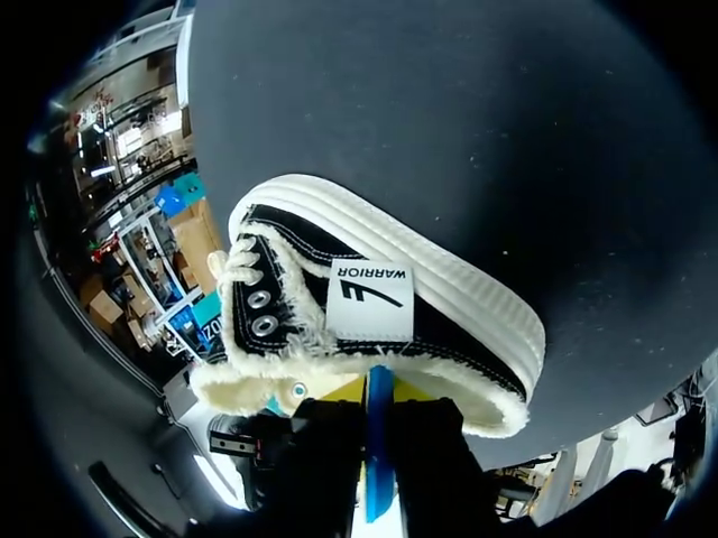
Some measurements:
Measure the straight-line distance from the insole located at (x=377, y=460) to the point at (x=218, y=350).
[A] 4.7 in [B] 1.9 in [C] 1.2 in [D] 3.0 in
D
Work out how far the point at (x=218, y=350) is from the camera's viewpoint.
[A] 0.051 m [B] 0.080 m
B
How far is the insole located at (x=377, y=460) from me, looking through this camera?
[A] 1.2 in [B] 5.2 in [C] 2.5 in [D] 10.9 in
C
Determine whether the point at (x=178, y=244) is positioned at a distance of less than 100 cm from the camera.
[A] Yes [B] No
A
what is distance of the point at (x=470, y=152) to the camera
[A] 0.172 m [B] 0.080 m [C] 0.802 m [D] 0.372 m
B
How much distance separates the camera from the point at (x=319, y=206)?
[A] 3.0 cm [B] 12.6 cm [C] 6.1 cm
B
